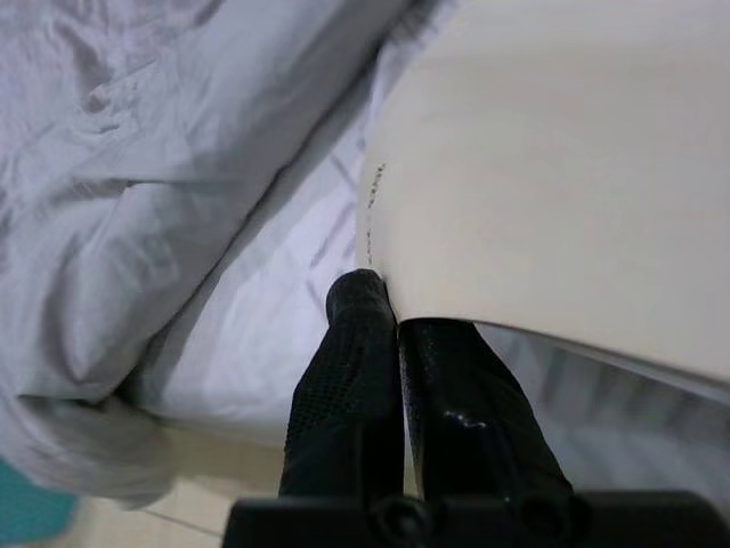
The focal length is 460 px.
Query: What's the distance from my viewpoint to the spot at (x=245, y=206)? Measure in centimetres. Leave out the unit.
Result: 25.0
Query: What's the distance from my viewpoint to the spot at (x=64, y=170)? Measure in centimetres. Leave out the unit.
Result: 35.4
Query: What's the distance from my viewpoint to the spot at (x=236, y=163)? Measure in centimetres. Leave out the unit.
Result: 23.8
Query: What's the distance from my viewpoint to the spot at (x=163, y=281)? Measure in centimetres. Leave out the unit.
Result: 26.2
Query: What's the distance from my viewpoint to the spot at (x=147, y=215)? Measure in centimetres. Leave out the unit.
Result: 25.8
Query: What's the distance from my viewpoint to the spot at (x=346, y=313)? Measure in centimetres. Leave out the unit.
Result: 7.5
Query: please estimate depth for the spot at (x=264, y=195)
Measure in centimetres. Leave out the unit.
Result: 25.9
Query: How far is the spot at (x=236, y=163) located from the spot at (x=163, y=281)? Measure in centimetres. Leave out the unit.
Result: 8.2
